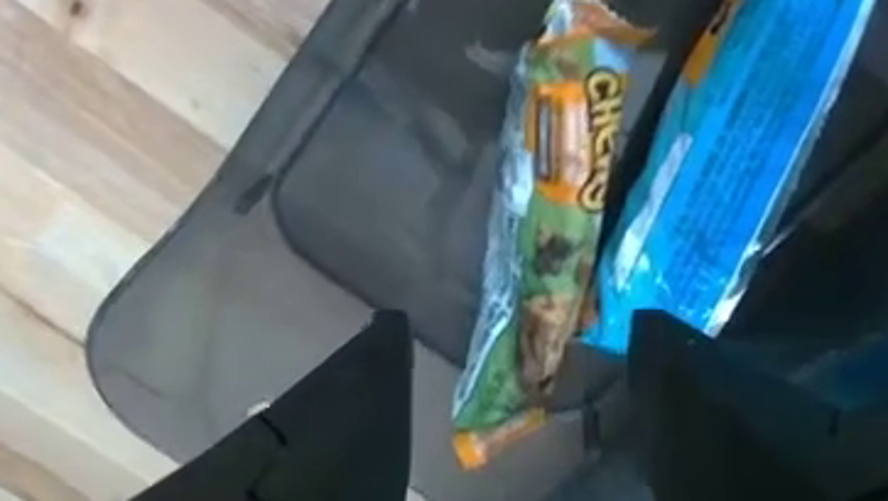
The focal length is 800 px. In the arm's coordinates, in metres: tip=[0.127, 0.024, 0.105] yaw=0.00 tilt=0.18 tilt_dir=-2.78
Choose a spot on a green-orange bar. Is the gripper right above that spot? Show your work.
Green-orange bar: at (540, 246)
Where the gripper would land: (566, 154)
Gap right in the image ~ -0.004 m
Gap up in the image ~ -0.026 m
Image right, in the arm's axes = (cos(yaw), sin(yaw)) = (cos(0.00), sin(0.00)) = (1.000, 0.000)
Image up, in the arm's axes = (-sin(yaw), cos(yaw)) = (0.000, 1.000)
Move = gap right * image right + gap up * image up = -0.004 * (1.000, 0.000) + (-0.026) * (0.000, 1.000) = (-0.004, -0.026) m
Target = tip + move = (0.127, 0.024) + (-0.004, -0.026) = (0.123, -0.002) m
Length of the move = sqrt((-0.004)**2 + (-0.026)**2) = 0.026 m
Lined up (within 0.02 m)? 0.026 >= 0.02, so no
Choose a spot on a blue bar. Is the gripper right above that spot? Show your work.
Blue bar: at (737, 126)
Where the gripper would land: (566, 154)
Gap right in the image ~ 0.038 m
Gap up in the image ~ 0.007 m
Image right, in the arm's axes = (cos(yaw), sin(yaw)) = (cos(0.00), sin(0.00)) = (1.000, 0.000)
Image up, in the arm's axes = (-sin(yaw), cos(yaw)) = (0.000, 1.000)
Move = gap right * image right + gap up * image up = 0.038 * (1.000, 0.000) + 0.007 * (0.000, 1.000) = (0.038, 0.007) m
Target = tip + move = (0.127, 0.024) + (0.038, 0.007) = (0.165, 0.031) m
Length of the move = sqrt(0.038**2 + 0.007**2) = 0.039 m
Lined up (within 0.02 m)? 0.039 >= 0.02, so no
